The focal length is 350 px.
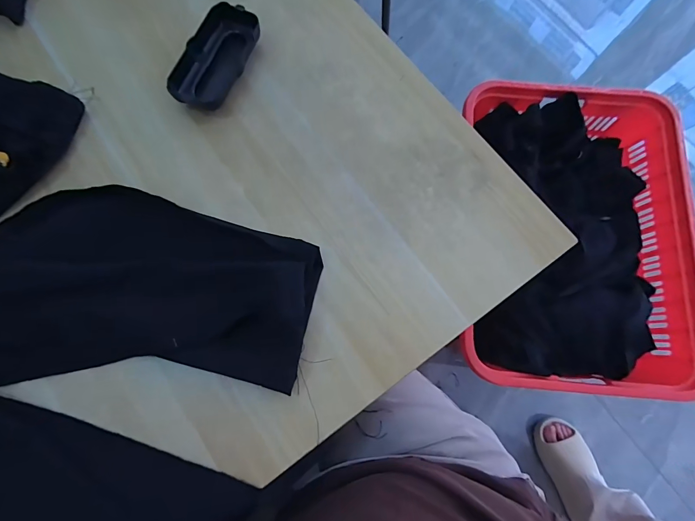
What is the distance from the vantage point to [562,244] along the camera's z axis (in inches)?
12.41

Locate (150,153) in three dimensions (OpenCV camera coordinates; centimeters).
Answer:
(-19.3, -10.6, 34.0)

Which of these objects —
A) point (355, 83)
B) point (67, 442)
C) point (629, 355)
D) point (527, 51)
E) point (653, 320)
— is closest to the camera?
point (67, 442)

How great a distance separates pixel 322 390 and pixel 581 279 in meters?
0.668

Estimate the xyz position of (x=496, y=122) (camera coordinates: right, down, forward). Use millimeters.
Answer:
(337, -312, 800)

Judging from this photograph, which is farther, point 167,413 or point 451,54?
point 451,54

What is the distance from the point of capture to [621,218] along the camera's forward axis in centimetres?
82.1

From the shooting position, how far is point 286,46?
366mm

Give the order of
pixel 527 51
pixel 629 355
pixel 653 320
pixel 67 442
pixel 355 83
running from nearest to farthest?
pixel 67 442 → pixel 355 83 → pixel 629 355 → pixel 653 320 → pixel 527 51

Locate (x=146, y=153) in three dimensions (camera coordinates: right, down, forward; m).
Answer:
(-0.198, -0.105, 0.340)

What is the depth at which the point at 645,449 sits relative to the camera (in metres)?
0.927

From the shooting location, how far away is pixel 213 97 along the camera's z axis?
1.126ft

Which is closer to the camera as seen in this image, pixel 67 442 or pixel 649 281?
pixel 67 442

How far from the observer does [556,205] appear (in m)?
0.806

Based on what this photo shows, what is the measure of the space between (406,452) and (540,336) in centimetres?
45.9

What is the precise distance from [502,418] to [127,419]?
37.61 inches

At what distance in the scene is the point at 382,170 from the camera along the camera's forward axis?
1.092ft

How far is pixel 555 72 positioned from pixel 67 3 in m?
1.319

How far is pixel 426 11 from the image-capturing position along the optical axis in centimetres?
121.4

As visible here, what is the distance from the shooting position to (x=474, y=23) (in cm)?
120.9

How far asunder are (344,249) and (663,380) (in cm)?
78.9

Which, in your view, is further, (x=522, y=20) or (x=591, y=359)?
(x=522, y=20)

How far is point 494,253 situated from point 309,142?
0.656 feet
